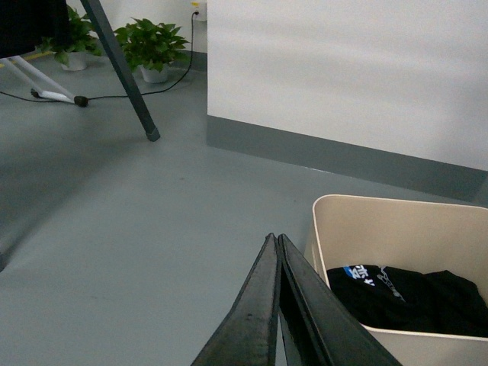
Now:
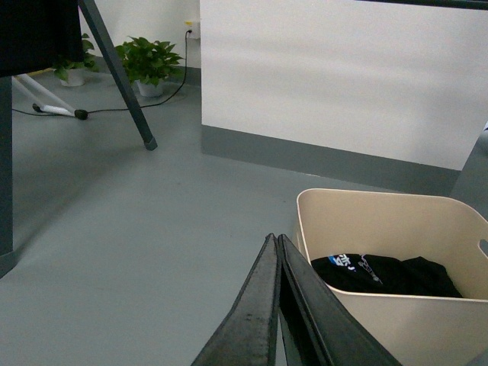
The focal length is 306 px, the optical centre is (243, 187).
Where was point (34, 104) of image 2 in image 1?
[32, 90]
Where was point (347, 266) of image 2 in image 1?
[364, 278]
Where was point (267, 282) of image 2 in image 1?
on the gripper
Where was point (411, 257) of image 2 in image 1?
[436, 270]
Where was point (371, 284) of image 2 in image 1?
[392, 300]
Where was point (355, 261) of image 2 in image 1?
[374, 273]
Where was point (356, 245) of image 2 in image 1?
[375, 255]
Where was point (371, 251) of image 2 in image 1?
[392, 263]
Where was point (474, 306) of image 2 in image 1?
out of view
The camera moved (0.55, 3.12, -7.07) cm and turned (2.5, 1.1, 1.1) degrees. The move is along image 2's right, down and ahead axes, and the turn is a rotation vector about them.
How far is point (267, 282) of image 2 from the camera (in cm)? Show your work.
Same point in image 1: it moves with the camera, so can't triangulate
Depth ≈ 7.3 cm
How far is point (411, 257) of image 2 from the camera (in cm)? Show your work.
Same point in image 1: (436, 270)
Lens distortion: small
Corrected for the turn = (436, 270) rotated by (-2.5, -1.1, -1.1) degrees = (432, 280)
Shift in y = 280 - 257 = 23 px
Pixels from centre = 280 - 187 = 93 px
Depth = (focal length * move down - pixels from centre * move ahead) / shift = (306 * 3.12 - 93 * (-7.07)) / 23 = (954.72 - (-657.51)) / 23 = 1612.23 / 23 = 70.1 cm
